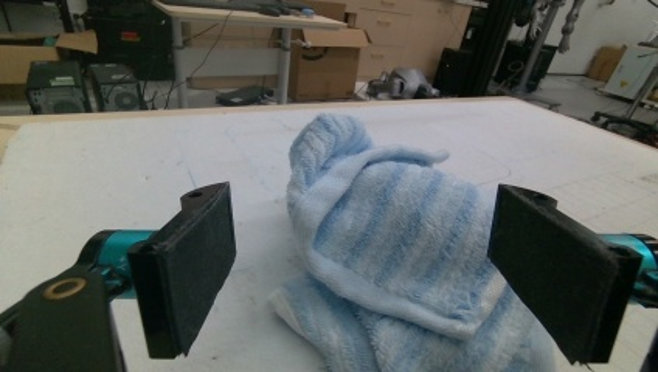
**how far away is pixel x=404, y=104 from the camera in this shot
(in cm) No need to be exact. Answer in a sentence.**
The depth of pixel x=404, y=104 is 55 cm.

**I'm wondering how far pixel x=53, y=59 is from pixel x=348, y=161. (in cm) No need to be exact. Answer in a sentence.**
As the crow flies, pixel x=348, y=161 to pixel x=53, y=59 is 260 cm.

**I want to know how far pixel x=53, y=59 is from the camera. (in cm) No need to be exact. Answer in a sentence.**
The camera sees pixel x=53, y=59 at a depth of 202 cm.

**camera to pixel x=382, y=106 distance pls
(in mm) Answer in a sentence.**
Pixel x=382, y=106 is at a depth of 526 mm.

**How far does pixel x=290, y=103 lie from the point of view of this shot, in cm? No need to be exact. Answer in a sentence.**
Seen from the camera, pixel x=290, y=103 lies at a depth of 250 cm.

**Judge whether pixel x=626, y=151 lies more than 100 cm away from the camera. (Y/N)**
N

